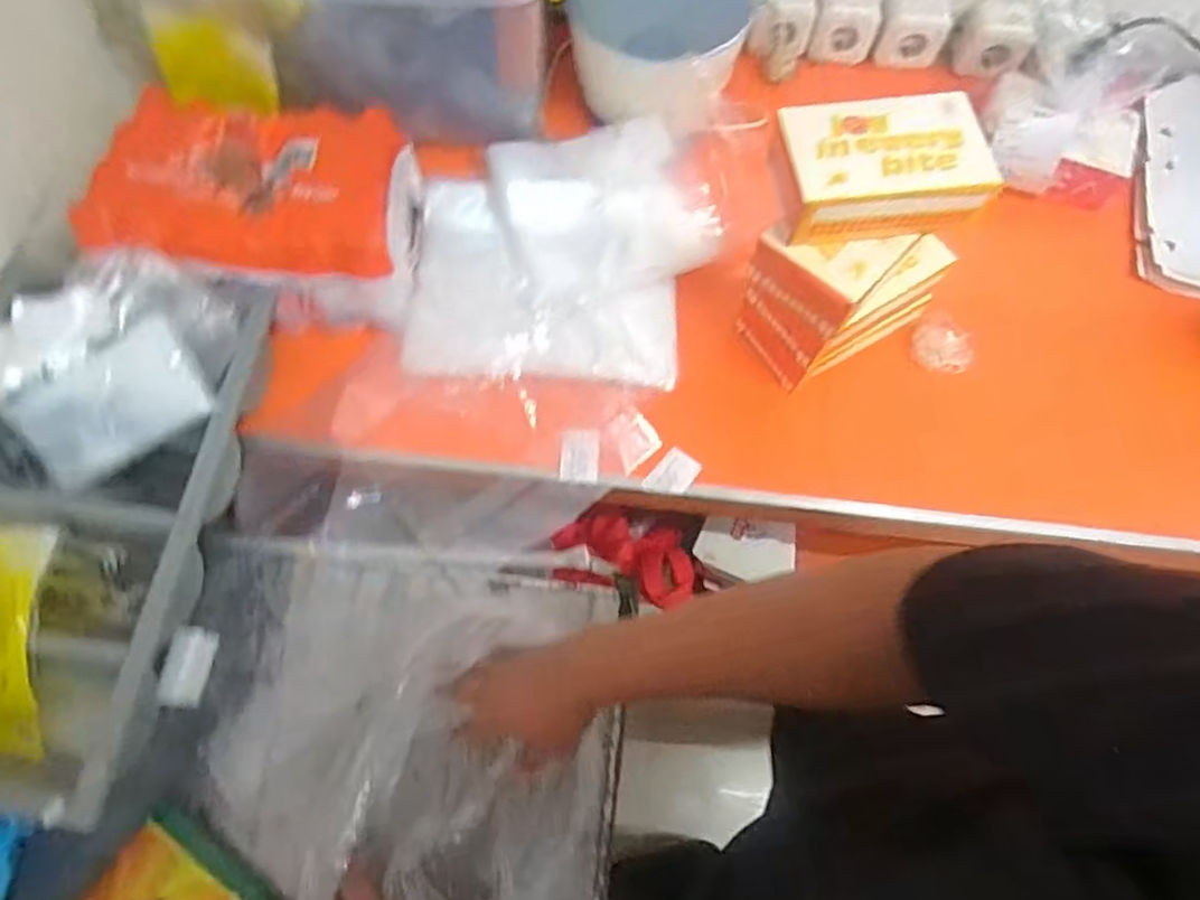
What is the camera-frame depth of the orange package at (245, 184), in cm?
76.0
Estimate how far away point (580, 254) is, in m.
0.796
